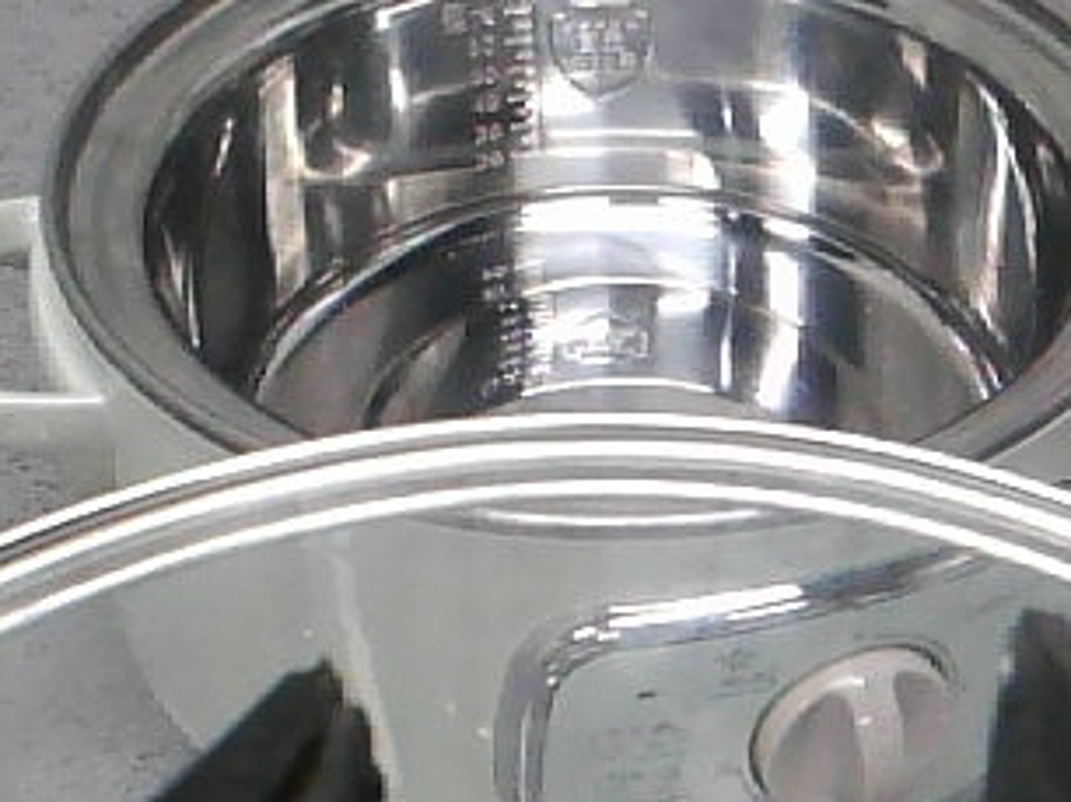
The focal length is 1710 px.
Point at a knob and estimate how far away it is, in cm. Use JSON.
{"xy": [848, 740], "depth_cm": 31.0}
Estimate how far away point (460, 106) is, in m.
0.45
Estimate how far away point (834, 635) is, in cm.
29.4
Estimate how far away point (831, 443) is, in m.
0.19
